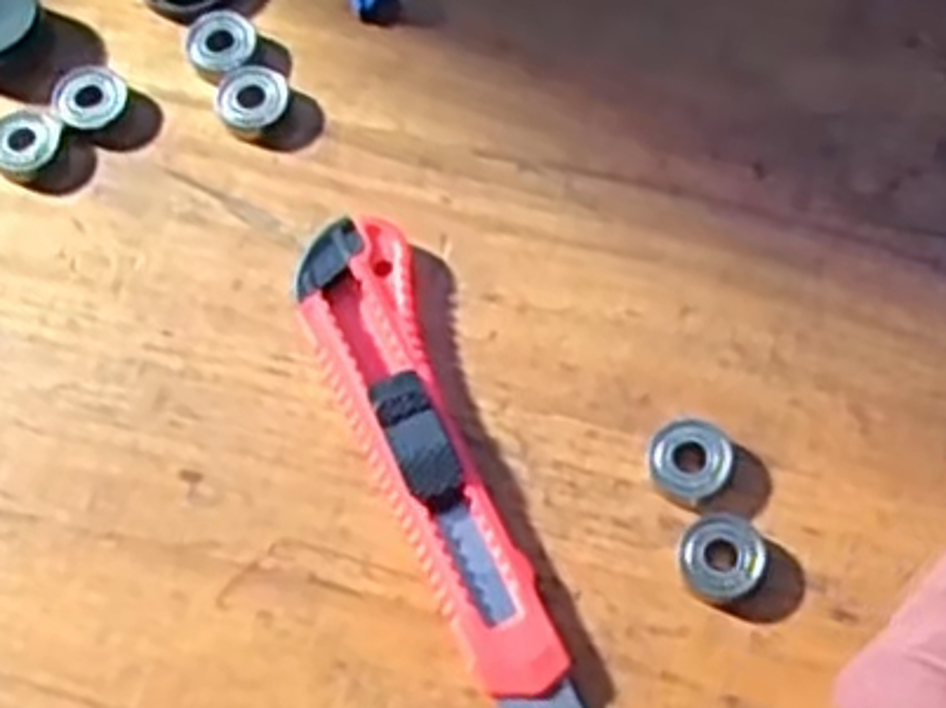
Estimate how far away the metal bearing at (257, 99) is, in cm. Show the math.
Edges: (215, 99), (289, 99)
Actual span ≈ 2.1 cm
Span in the image = 289 - 215 = 74 px
Focal length ≈ 1490 px
Depth = focal length × actual span / span in the image = 1490 × 2.1 / 74 = 42.3 cm
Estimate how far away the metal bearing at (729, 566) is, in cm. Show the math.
Edges: (723, 513), (723, 608)
Actual span ≈ 2.3 cm
Span in the image = 608 - 513 = 95 px
Depth = focal length × actual span / span in the image = 1490 × 2.3 / 95 = 36.1 cm
